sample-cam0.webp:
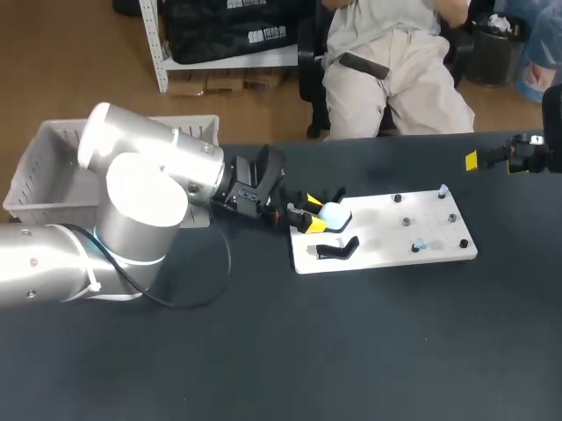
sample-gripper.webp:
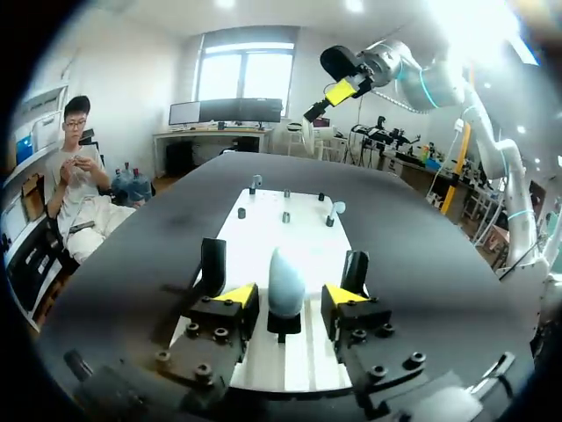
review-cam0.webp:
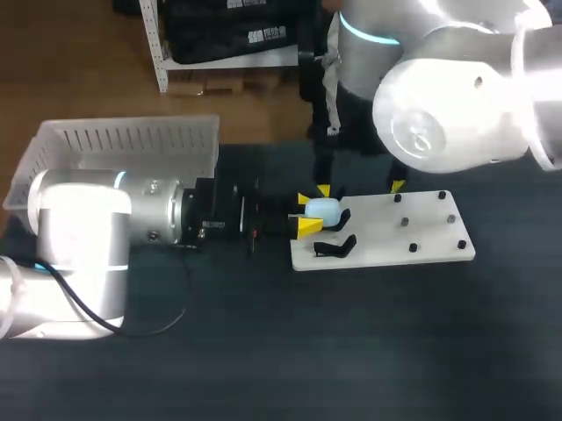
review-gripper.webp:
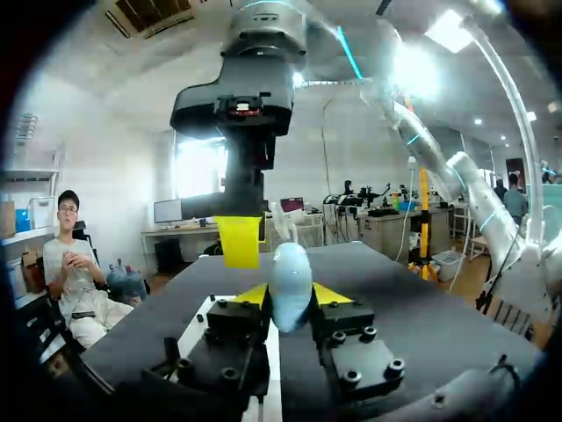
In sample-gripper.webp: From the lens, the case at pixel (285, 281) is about 88 millimeters away.
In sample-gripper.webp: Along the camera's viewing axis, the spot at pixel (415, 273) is 181 millimeters out.
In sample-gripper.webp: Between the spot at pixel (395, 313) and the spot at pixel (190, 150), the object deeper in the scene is the spot at pixel (190, 150).
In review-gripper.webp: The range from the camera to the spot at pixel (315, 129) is 2699 millimeters.
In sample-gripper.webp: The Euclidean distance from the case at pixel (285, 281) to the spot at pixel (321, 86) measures 2787 millimeters.
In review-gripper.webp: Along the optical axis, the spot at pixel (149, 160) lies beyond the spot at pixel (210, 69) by 823 millimeters.
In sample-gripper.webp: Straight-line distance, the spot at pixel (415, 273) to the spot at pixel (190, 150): 2946 millimeters.
